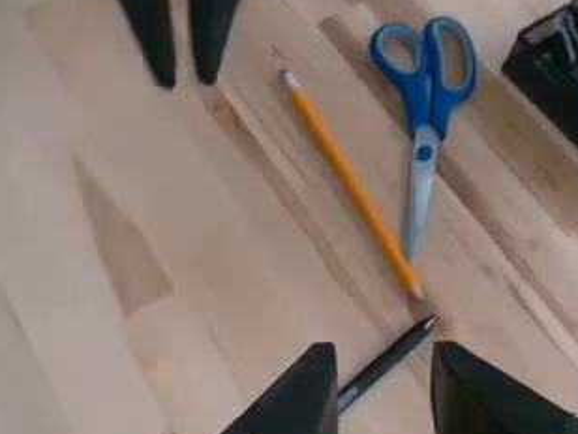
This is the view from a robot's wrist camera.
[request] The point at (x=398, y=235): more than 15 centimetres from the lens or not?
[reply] yep
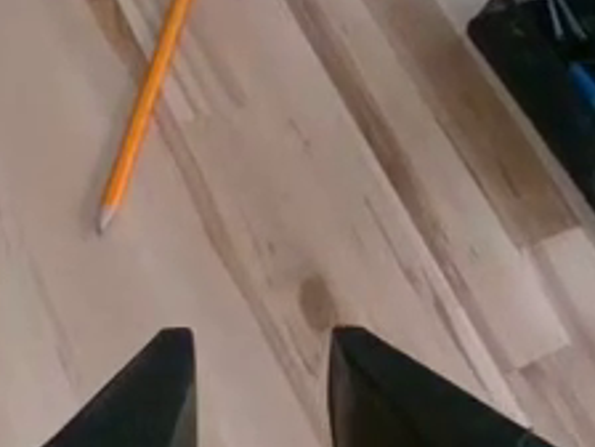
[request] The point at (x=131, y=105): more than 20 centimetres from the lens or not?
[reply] yep
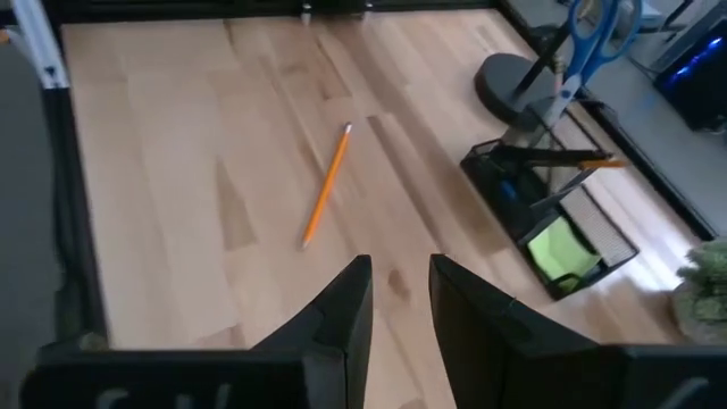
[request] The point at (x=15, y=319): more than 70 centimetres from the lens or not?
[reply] nope
